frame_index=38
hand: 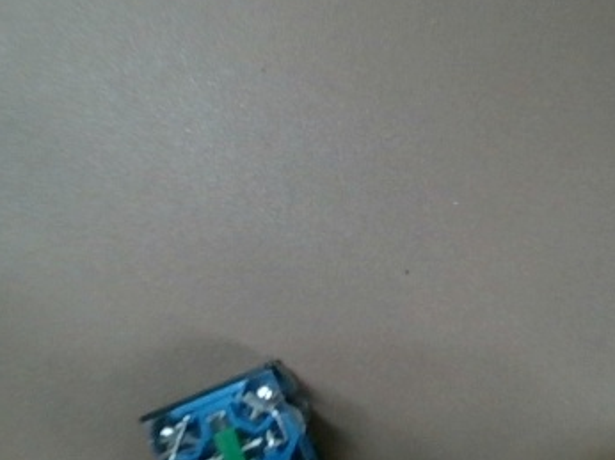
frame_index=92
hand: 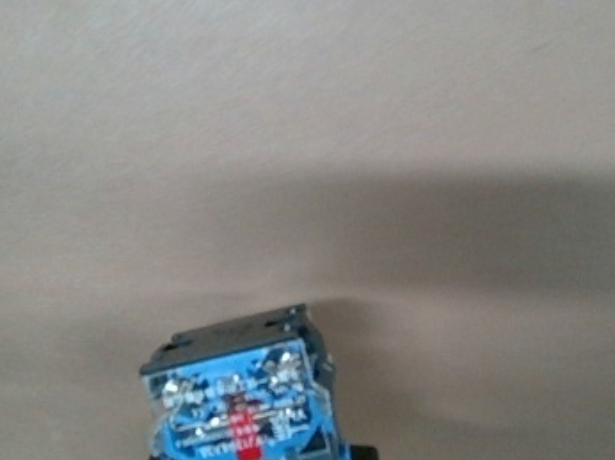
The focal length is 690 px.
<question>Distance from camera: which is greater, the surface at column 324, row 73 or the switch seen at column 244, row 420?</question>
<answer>The surface at column 324, row 73</answer>
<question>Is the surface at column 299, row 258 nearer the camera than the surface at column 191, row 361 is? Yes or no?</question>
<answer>No</answer>
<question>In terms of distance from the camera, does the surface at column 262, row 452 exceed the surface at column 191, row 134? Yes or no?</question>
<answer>No</answer>
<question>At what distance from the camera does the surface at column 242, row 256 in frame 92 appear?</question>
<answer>180 mm</answer>
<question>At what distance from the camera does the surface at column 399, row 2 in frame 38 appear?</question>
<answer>195 mm</answer>
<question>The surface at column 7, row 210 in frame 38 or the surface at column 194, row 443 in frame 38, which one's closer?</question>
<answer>The surface at column 194, row 443 in frame 38</answer>
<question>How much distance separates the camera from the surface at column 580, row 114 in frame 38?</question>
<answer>190 mm</answer>
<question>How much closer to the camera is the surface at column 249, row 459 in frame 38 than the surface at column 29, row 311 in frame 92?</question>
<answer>32 mm</answer>
